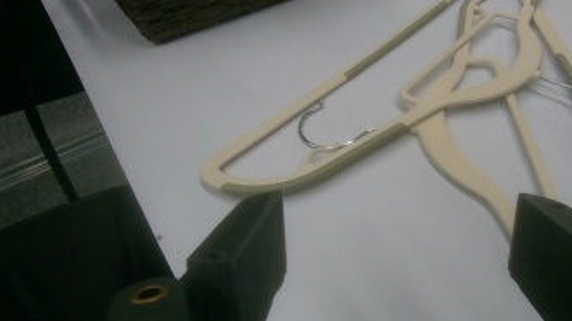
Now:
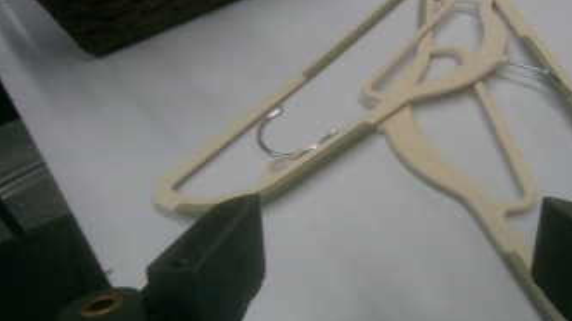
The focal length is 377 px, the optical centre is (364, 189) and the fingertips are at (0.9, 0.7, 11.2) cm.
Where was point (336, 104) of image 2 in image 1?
[373, 104]
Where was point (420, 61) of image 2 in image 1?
[456, 70]
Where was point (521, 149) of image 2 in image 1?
[546, 160]
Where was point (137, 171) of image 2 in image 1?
[188, 150]
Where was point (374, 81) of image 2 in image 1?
[410, 86]
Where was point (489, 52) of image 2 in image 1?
[523, 67]
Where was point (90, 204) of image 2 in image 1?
[145, 176]
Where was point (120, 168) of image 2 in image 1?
[172, 146]
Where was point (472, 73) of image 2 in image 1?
[505, 85]
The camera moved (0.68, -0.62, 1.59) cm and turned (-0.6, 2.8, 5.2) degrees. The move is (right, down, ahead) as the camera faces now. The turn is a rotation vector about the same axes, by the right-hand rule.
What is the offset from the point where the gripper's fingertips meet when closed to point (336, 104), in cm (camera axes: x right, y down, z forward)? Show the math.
Same point in image 1: (373, 104)
Lens distortion: small
With the camera's turn undone = (373, 104) rotated by (0.6, -2.8, -5.2) degrees = (347, 100)
Disparity in x = 347 - 336 = 11 px
Pixels from centre = 347 - 364 = -17 px
Depth = (focal length * move right - pixels from centre * move ahead) / disparity = (377 * 0.68 - (-17) * 1.59) / 11 = (256.36 - (-27.03)) / 11 = 283.39 / 11 = 25.8 cm
Right of the camera = (x - centre x) * depth / focal length = (336 - 364) * 25.8 / 377 = -1.9 cm
Down from the camera = (y - centre y) * depth / focal length = (104 - 189) * 25.8 / 377 = -5.8 cm
Offset = (right, down, depth) - fingertips = (-1.9, -5.8, 25.8) - (0.9, 0.7, 11.2) = (-2.8, -6.5, 14.6) cm
Between the fingers? no
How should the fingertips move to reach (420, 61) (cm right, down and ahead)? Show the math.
Same point in image 1: (456, 70)
Lens distortion: small
With the camera's turn undone = (456, 70) rotated by (0.6, -2.8, -5.2) degrees = (426, 60)
Disparity in x = 426 - 420 = 6 px, too small to triangulate
Depth by eye: about 27.9 cm
Right of the camera = (x - centre x) * depth / focal length = (420 - 364) * 27.9 / 377 = 4.1 cm
Down from the camera = (y - centre y) * depth / focal length = (61 - 189) * 27.9 / 377 = -9.5 cm
Offset = (right, down, depth) - fingertips = (4.1, -9.5, 27.9) - (0.9, 0.7, 11.2) = (3.2, -10.2, 16.7) cm
Between the fingers? no
